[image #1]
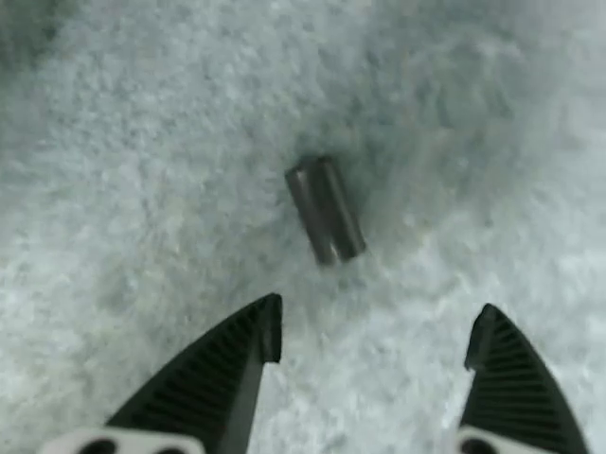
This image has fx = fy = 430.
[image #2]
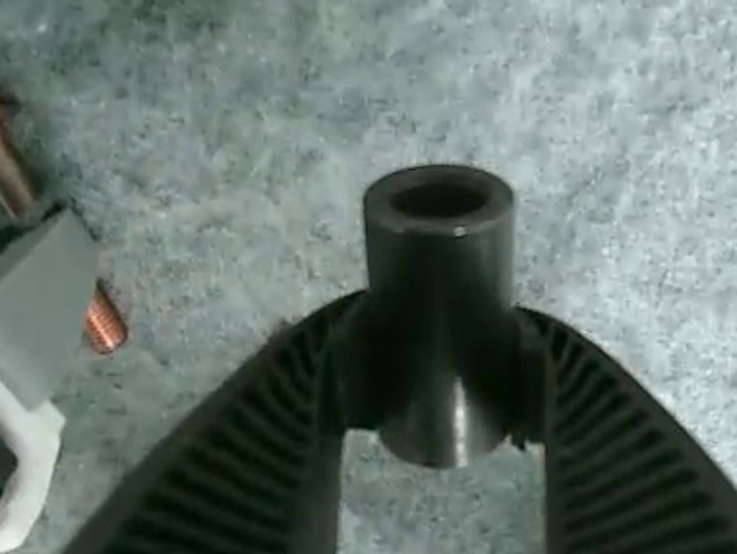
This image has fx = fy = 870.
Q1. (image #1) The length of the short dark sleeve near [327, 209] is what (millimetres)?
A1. ~38 millimetres.

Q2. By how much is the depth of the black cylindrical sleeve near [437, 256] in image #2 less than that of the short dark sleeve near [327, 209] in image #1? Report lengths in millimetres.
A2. 41 millimetres.

